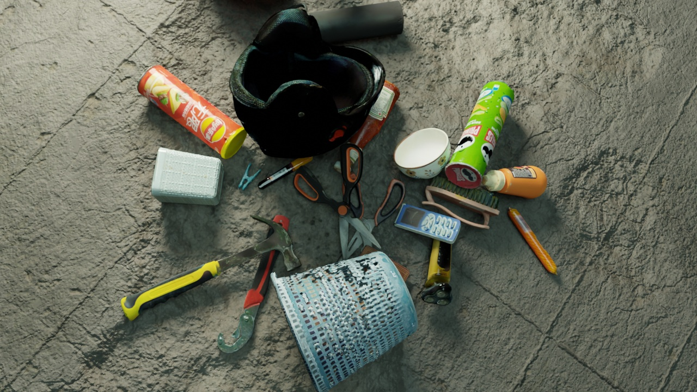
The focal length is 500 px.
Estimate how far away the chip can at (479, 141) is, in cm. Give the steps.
Edge pixels: (500, 81), (460, 186)
True size across the line of sight ≈ 22.3 cm
Apparent size = sqrt((500 - 460)^2 + (186 - 81)^2) = 112 px
Depth = focal length * true size / apparent size = 500 * 22.3 / 112 = 99.6 cm
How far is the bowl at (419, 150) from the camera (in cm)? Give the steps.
Edge pixels: (393, 152), (451, 152)
True size across the line of sight ≈ 11.3 cm
Apparent size = 451 - 393 = 58 px
Depth = focal length * true size / apparent size = 500 * 11.3 / 58 = 97.4 cm
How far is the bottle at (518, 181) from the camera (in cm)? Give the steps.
Edge pixels: (483, 176), (546, 188)
True size across the line of sight ≈ 12.5 cm
Apparent size = sqrt((546 - 483)^2 + (188 - 176)^2) = 64 px
Depth = focal length * true size / apparent size = 500 * 12.5 / 64 = 97.7 cm
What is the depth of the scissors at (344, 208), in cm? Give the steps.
Edge pixels: (302, 166), (350, 256)
True size across the line of sight ≈ 19.6 cm
Apparent size = sqrt((350 - 302)^2 + (256 - 166)^2) = 102 px
Depth = focal length * true size / apparent size = 500 * 19.6 / 102 = 96.1 cm
